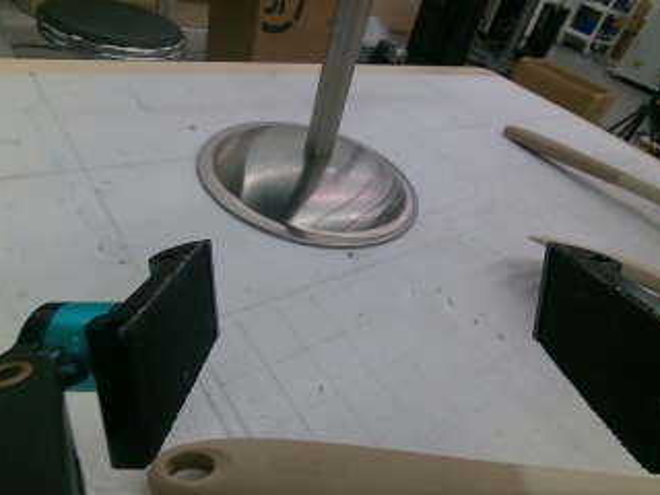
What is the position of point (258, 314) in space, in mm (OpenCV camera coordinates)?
(-32, 31, 205)

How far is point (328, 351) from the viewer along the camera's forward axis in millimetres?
198

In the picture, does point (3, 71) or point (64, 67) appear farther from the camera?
point (64, 67)

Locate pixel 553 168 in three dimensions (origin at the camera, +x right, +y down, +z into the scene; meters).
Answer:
(0.226, -0.080, 0.447)

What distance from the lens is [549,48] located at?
3346 millimetres

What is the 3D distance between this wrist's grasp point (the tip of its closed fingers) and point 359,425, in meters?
0.087

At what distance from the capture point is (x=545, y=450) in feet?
0.610

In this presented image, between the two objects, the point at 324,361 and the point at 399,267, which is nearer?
the point at 324,361

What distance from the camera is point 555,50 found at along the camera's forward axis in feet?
11.446

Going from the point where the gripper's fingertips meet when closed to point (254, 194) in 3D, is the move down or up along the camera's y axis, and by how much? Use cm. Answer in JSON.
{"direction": "up", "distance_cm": 3.9}

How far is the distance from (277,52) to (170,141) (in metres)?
1.532

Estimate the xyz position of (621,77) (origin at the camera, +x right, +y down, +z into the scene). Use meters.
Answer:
(2.194, -1.279, 3.315)

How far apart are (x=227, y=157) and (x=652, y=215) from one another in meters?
0.389

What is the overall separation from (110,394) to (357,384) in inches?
5.24

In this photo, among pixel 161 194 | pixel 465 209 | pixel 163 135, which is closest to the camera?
pixel 161 194

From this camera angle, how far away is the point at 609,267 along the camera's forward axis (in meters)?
0.087

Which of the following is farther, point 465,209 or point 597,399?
point 465,209

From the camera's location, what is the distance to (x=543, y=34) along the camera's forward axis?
3324 mm

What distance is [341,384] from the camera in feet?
0.611

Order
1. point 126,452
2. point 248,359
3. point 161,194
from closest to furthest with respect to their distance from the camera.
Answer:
point 126,452 → point 248,359 → point 161,194

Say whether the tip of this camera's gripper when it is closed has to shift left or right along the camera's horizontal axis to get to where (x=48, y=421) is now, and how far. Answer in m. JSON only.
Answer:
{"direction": "left", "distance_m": 0.043}

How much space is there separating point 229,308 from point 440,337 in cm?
10.3

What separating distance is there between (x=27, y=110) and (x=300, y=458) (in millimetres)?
283

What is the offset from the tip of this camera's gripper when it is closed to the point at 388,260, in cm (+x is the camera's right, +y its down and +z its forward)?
(2.3, 0.0, 14.6)

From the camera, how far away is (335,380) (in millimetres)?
187

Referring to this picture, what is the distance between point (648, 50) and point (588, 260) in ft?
13.247

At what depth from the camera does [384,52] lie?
7.870 feet
